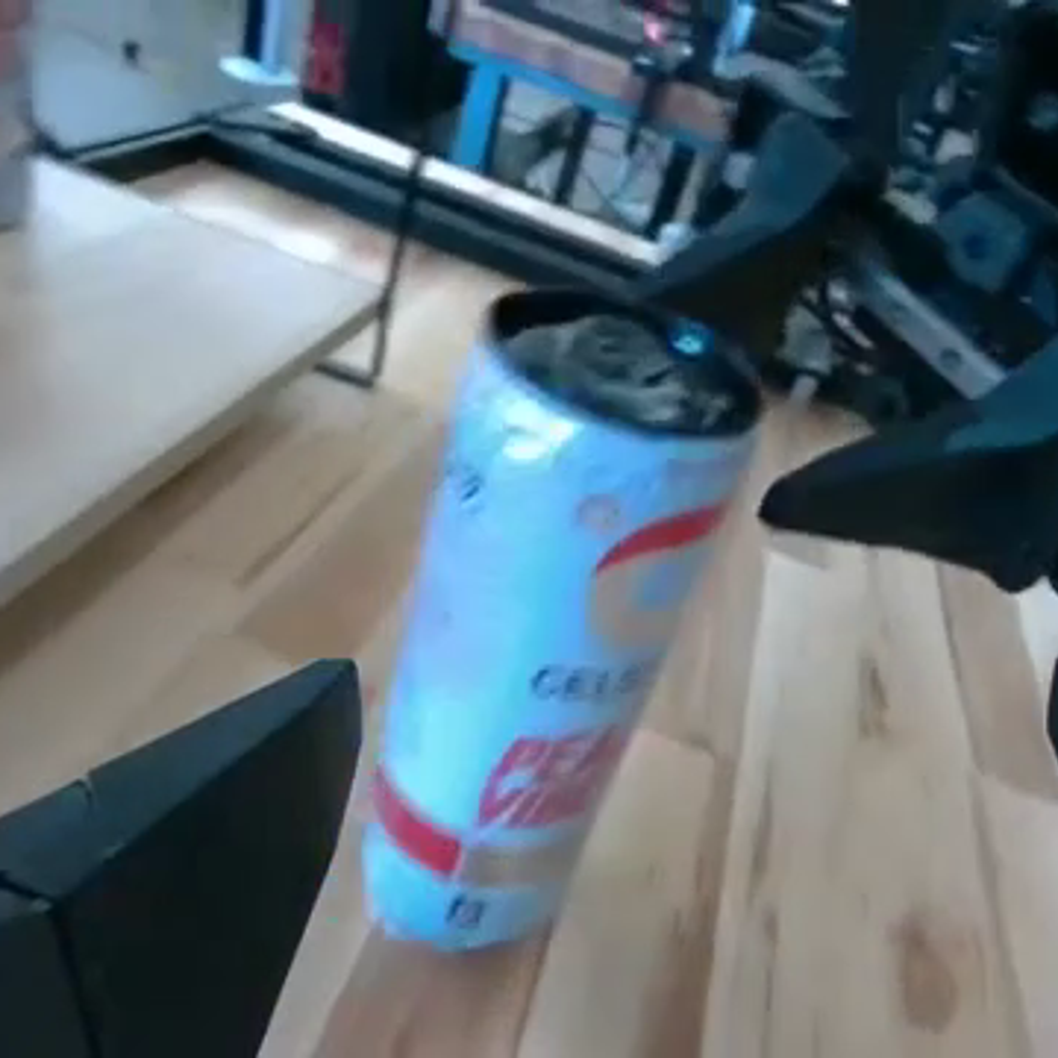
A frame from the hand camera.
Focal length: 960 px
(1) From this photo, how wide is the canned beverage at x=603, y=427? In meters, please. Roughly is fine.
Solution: Around 0.05 m, I'd say.
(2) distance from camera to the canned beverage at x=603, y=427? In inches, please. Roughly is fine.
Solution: About 6 in from the camera.
